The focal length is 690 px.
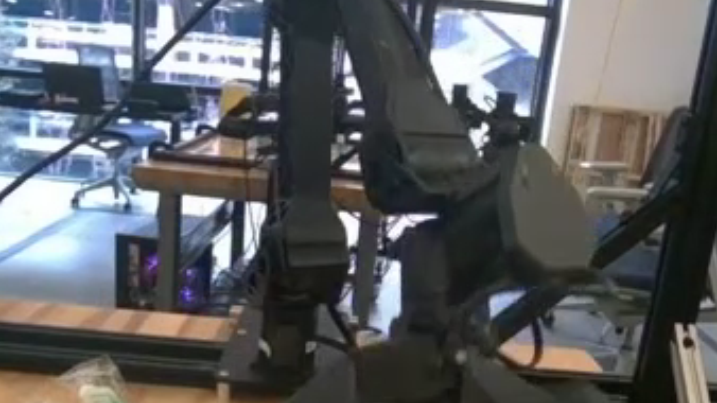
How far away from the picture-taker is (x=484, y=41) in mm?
4154

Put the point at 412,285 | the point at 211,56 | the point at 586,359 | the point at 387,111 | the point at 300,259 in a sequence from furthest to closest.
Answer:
the point at 211,56
the point at 586,359
the point at 300,259
the point at 387,111
the point at 412,285

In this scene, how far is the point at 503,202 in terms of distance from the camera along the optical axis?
378 millimetres

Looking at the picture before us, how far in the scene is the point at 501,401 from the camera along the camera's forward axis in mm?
86

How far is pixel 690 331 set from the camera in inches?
25.17

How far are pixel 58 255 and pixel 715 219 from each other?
3.567 m

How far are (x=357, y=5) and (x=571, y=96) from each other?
12.594 ft

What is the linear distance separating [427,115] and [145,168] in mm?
1603

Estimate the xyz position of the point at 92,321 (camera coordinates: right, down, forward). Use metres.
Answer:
(-0.300, 0.135, 0.761)

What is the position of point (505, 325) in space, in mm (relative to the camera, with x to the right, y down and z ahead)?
(145, 122, 668)

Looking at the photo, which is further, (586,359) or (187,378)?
(586,359)

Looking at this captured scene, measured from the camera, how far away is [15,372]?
65.0 centimetres

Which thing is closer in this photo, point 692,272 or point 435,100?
point 435,100

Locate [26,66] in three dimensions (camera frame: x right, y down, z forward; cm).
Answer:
(-207.8, -83.7, 435.8)

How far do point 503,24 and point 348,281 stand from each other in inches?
146.76

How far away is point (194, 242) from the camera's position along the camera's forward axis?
2.505m

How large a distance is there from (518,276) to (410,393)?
0.288 feet

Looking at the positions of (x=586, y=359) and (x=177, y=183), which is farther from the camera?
(x=177, y=183)

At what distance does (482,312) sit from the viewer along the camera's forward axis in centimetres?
42.1

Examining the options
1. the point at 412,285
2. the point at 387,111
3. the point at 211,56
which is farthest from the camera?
the point at 211,56

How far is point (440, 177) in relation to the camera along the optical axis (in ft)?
1.454

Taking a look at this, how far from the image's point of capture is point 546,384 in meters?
0.693

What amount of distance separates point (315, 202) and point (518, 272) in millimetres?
279
